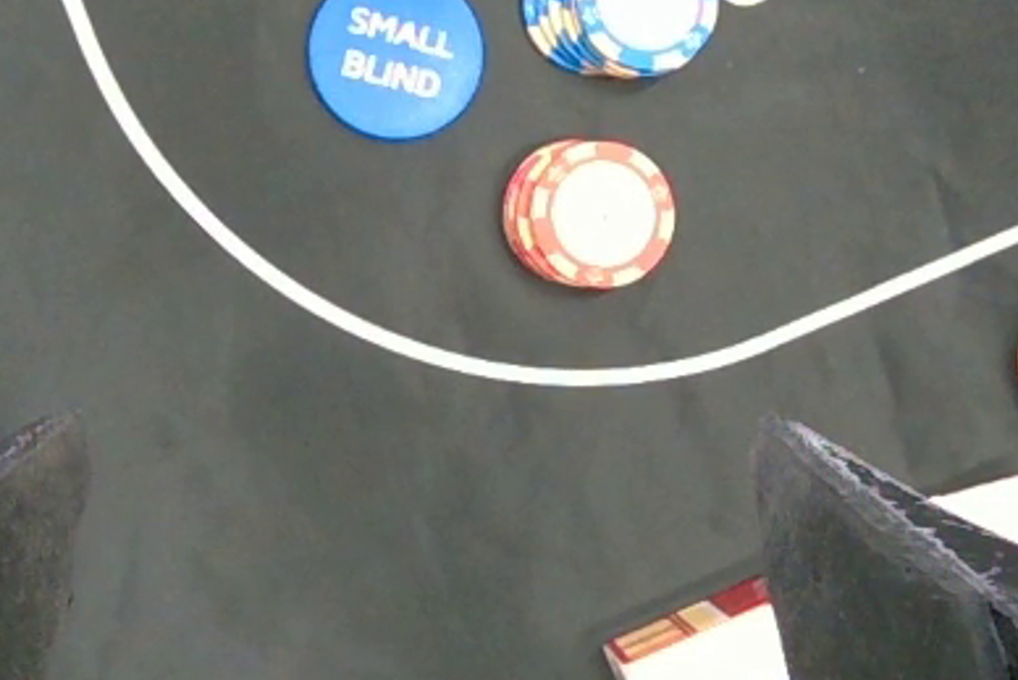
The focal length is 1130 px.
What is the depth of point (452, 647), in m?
0.311
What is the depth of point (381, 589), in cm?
30.9
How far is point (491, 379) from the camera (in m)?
0.316
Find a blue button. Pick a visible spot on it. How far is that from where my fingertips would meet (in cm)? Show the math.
Where the fingertips would meet: at (418, 445), depth ≈ 14.8 cm
Blue button: at (394, 40), depth ≈ 31.3 cm
Forward = object depth - fingertip depth = 31.3 - 14.8 = 16.5 cm
Right of the fingertips ≈ -1.6 cm
Down from the fingertips ≈ -8.5 cm
Distance = sqrt(forward^2 + right^2 + down^2) = sqrt(16.5^2 + (-1.6)^2 + (-8.5)^2) = 18.6 cm
